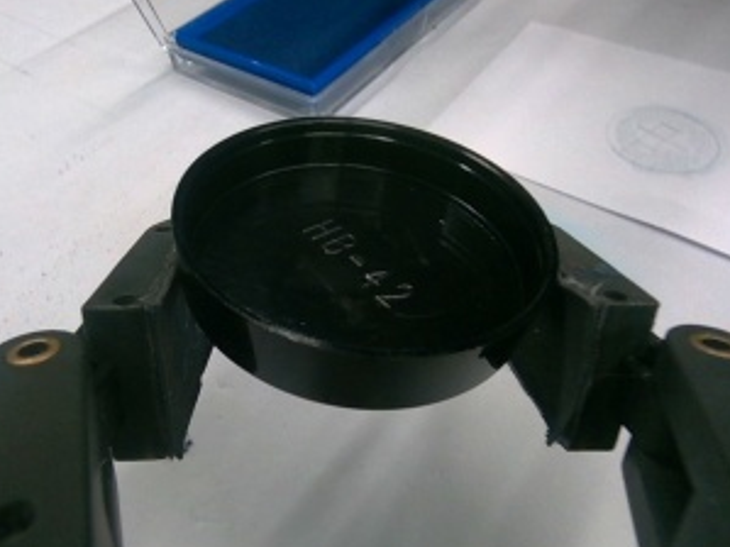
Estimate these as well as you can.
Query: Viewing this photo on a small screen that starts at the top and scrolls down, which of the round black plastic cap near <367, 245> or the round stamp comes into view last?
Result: The round black plastic cap
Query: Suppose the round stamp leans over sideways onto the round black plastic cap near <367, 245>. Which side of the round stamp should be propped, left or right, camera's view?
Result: Left
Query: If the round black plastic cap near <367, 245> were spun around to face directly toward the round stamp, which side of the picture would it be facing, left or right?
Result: Right
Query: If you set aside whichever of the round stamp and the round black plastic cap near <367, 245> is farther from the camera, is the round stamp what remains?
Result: No
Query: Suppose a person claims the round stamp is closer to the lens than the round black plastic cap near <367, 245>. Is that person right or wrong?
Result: Wrong
